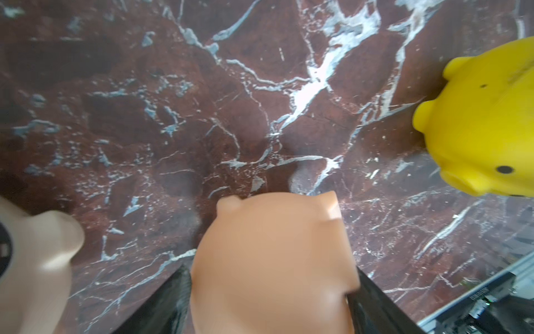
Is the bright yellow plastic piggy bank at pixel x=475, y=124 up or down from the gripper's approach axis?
up
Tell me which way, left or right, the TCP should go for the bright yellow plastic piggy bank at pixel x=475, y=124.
right
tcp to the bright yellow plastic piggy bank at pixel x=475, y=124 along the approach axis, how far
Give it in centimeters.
7.2 cm
